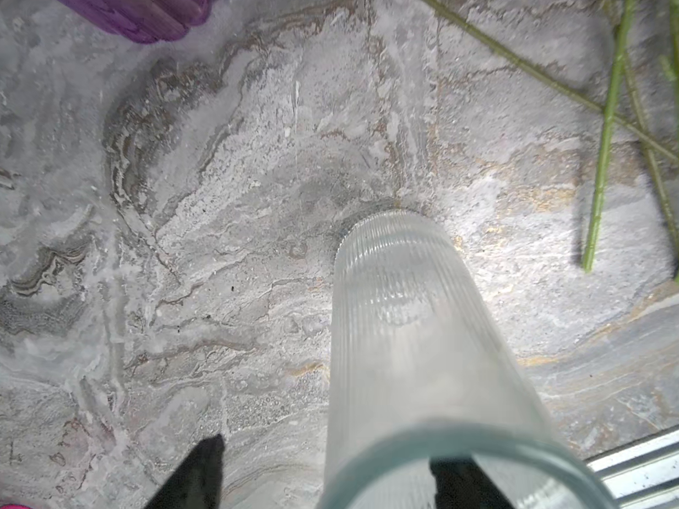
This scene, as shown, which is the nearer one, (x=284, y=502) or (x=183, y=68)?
(x=183, y=68)

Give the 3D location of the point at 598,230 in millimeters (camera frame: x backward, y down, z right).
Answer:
(-247, -15, 169)

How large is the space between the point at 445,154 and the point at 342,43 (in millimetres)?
94

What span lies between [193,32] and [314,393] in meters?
0.259

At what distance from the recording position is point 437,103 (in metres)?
0.241

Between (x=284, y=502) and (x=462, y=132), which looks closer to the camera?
(x=462, y=132)

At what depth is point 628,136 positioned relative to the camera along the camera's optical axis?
239 mm

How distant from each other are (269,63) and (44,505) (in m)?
0.437

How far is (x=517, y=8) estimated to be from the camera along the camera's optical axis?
22.5 cm

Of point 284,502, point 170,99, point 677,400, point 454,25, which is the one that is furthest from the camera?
point 284,502

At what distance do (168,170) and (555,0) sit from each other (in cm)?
26.7

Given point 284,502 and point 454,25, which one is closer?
point 454,25

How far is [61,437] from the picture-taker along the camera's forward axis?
33.0 cm

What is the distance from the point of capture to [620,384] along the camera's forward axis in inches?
11.13

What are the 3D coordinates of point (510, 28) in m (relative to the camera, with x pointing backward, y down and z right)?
(-0.229, -0.128, 0.103)

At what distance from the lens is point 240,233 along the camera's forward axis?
0.271 meters

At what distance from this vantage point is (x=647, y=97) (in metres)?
0.233

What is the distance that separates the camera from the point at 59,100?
0.834 ft

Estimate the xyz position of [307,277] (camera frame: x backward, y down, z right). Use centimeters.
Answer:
(-27.7, 1.6, -2.5)

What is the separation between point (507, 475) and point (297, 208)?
0.204 meters

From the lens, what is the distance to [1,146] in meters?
0.265

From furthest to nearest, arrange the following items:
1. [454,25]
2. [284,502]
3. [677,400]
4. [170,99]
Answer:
[284,502], [677,400], [170,99], [454,25]

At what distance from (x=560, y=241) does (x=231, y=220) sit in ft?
0.761
